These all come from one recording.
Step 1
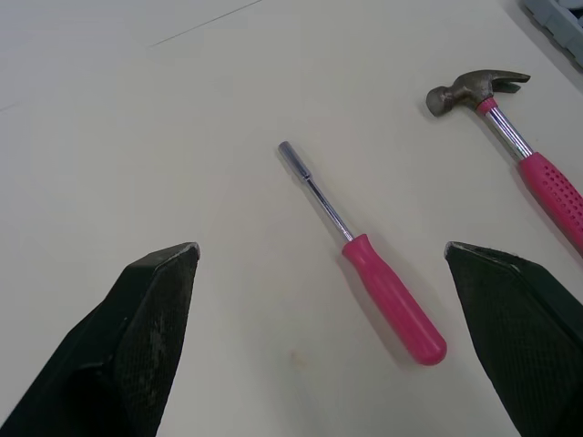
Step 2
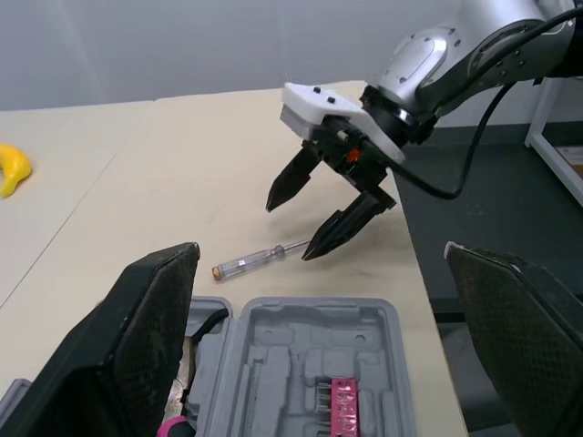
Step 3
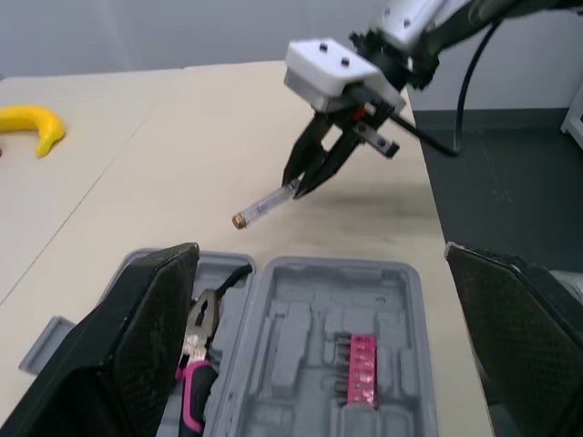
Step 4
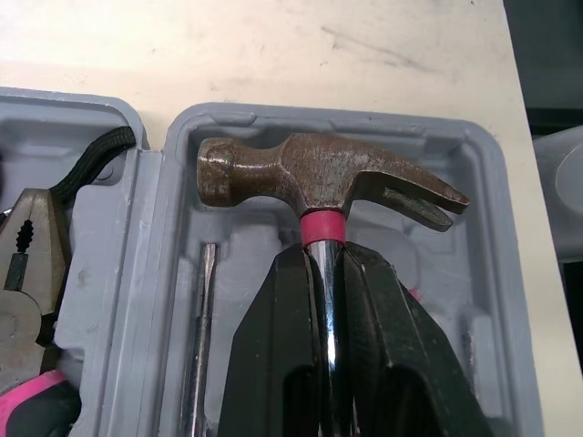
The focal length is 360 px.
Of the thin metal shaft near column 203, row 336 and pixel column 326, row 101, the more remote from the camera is pixel column 326, row 101.
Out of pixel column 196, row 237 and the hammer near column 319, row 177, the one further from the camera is pixel column 196, row 237.
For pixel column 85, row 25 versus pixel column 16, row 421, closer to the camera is pixel column 16, row 421.
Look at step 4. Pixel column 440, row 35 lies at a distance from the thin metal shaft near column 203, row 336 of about 6.7 in.
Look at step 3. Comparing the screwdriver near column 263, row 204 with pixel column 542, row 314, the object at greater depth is the screwdriver near column 263, row 204.
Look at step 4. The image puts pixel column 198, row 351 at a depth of 4.3 in.
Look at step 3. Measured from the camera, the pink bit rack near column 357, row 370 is 8.9 in away.
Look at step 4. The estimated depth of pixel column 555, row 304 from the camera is 5.4 in.
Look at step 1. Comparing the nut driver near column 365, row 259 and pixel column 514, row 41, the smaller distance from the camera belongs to the nut driver near column 365, row 259.
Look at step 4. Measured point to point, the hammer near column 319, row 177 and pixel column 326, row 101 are 2.7 in apart.
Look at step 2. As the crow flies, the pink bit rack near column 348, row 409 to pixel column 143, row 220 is 11.7 in.
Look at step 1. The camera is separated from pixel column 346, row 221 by 9.6 in.
